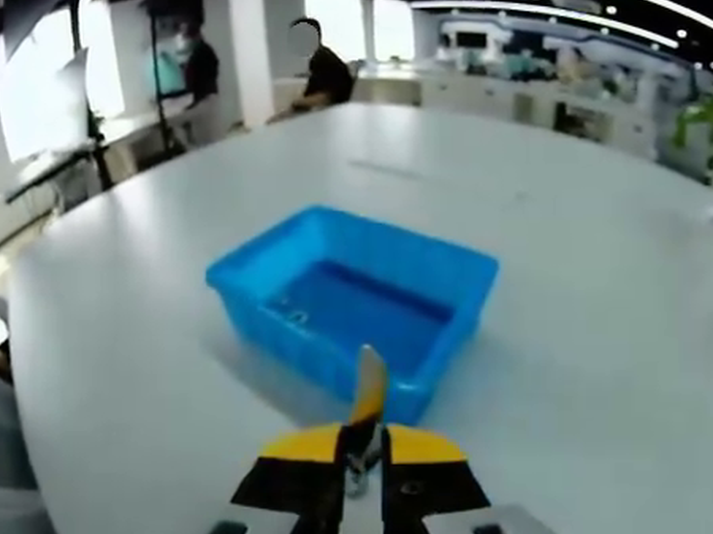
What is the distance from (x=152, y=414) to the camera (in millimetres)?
183

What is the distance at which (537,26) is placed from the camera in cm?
367.9

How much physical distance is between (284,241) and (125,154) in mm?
2719

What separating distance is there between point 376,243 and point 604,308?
0.705ft

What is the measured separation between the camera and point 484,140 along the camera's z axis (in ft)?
2.19

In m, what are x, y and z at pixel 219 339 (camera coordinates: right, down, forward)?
(-0.106, 0.057, 0.242)

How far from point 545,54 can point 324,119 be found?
16.241 ft

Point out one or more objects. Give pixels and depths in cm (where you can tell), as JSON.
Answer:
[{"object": "container", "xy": [357, 297], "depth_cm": 27.1}, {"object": "tweezers", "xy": [368, 389]}]

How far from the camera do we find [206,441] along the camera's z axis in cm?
17.2

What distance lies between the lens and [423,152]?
1.941ft

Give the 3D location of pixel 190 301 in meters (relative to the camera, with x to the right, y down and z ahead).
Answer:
(-0.151, 0.032, 0.280)

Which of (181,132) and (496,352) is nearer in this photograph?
(496,352)

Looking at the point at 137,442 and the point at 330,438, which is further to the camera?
the point at 137,442

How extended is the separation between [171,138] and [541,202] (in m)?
2.30

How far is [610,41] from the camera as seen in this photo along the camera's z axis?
303.6 centimetres

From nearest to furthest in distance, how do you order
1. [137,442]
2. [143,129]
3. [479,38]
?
[137,442] → [143,129] → [479,38]

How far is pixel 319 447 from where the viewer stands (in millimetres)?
83

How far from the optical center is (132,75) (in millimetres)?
2858
